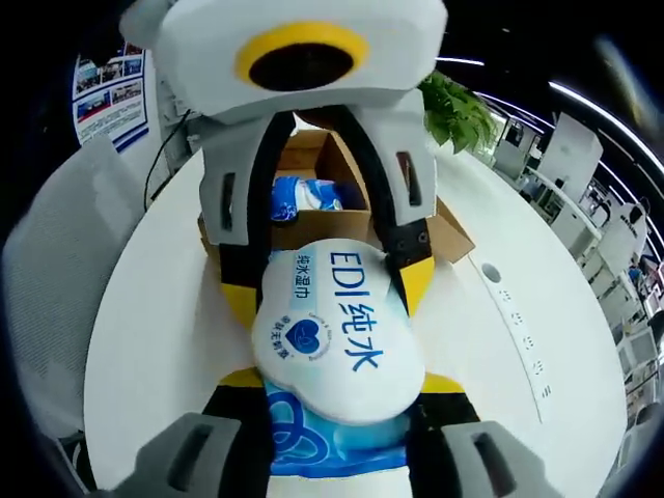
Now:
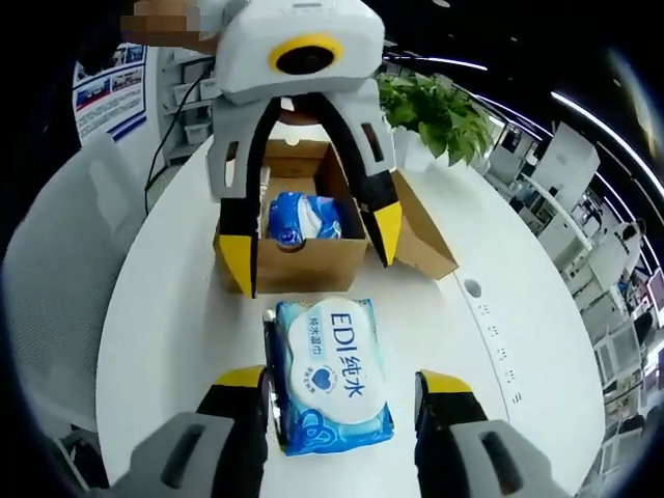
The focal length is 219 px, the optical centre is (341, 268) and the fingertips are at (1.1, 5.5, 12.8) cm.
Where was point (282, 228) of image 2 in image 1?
[277, 209]
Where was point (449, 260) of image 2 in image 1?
[464, 237]
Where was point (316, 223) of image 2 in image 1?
[315, 204]
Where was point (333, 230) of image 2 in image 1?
[333, 207]
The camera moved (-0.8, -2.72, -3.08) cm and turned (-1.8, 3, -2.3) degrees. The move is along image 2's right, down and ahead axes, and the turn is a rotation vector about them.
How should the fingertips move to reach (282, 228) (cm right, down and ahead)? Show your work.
In image 1: (277, 209)
Lens distortion: too large to triangulate
Estimated depth ≈ 24.1 cm
Right of the camera ≈ -6.7 cm
Down from the camera ≈ -4.5 cm
Offset = (right, down, depth) − fingertips = (-6.7, -4.5, 24.1) − (1.1, 5.5, 12.8) = (-7.8, -10.0, 11.3) cm
Is that point where the fingertips would close? no
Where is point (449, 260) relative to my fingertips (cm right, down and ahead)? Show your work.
In image 1: (464, 237)
Lens distortion: too large to triangulate
Estimated depth ≈ 26.1 cm
Right of the camera ≈ 14.1 cm
Down from the camera ≈ -1.0 cm
Offset = (right, down, depth) − fingertips = (14.1, -1.0, 26.1) − (1.1, 5.5, 12.8) = (13.0, -6.5, 13.3) cm
Is that point where the fingertips would close? no
